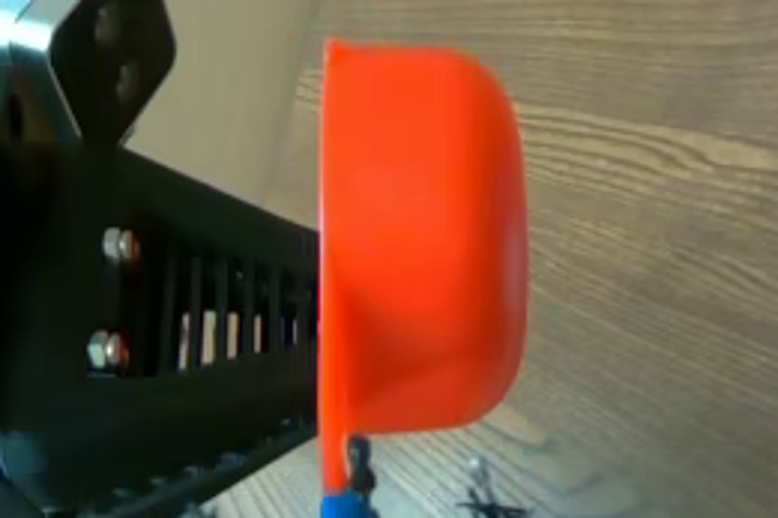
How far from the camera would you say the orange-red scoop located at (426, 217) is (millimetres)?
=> Maybe 134 millimetres.
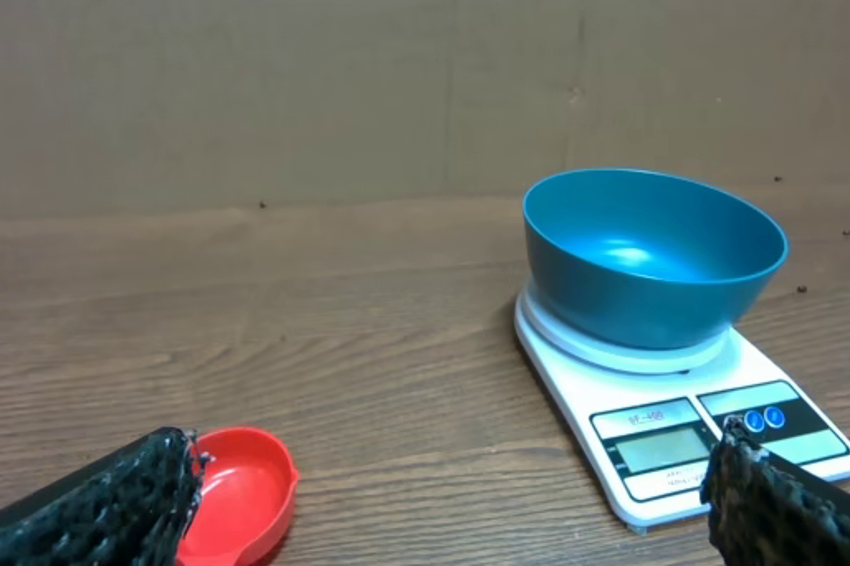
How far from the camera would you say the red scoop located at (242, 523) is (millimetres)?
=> Maybe 256 millimetres.
